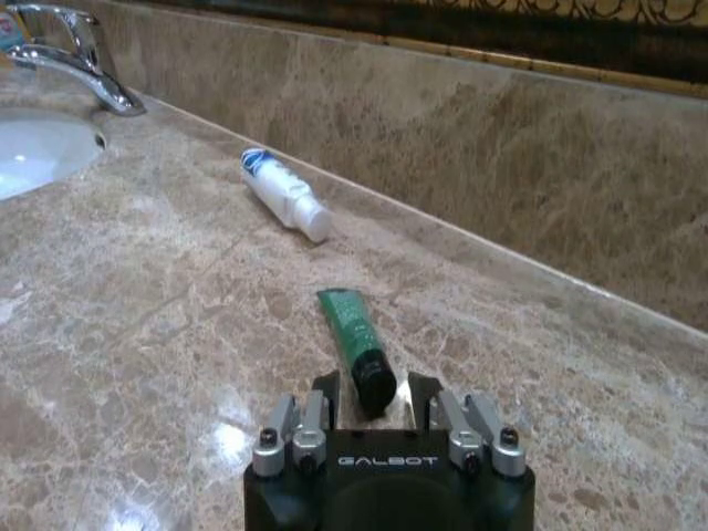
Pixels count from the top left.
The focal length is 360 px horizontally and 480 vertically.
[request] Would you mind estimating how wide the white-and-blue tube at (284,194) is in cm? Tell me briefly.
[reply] I'd estimate 4.4 cm.
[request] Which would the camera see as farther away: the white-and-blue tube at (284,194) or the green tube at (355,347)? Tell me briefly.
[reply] The white-and-blue tube, I'd say.
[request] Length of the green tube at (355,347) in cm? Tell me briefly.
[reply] I'd say 8.4 cm.
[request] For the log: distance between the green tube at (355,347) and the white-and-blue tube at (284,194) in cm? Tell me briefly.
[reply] Around 17.8 cm, point to point.
